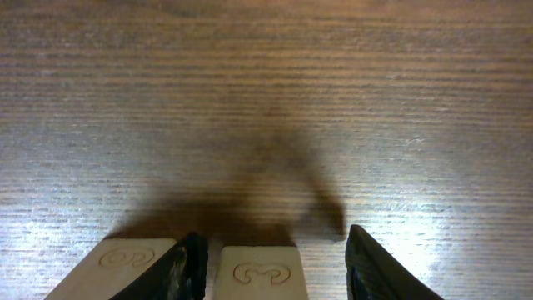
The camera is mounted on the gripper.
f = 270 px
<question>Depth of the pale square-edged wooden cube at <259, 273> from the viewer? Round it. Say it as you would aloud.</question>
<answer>eight centimetres</answer>
